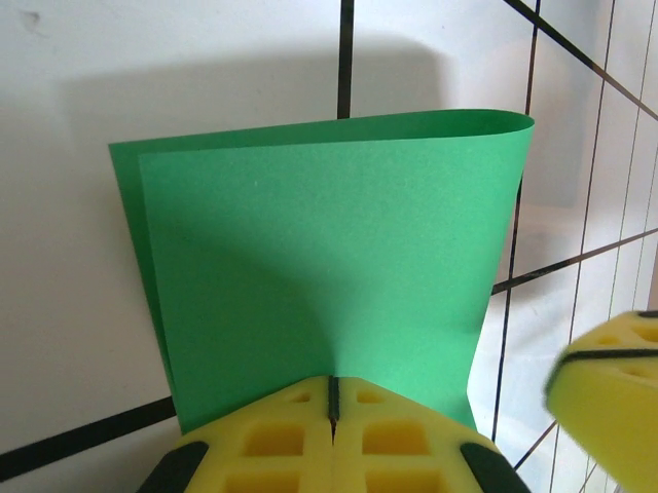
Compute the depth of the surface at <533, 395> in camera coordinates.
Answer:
0.185 m
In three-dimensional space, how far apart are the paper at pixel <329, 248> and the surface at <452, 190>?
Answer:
0.031 m
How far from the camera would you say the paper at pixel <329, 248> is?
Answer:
0.075 m
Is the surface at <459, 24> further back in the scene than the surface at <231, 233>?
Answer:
yes
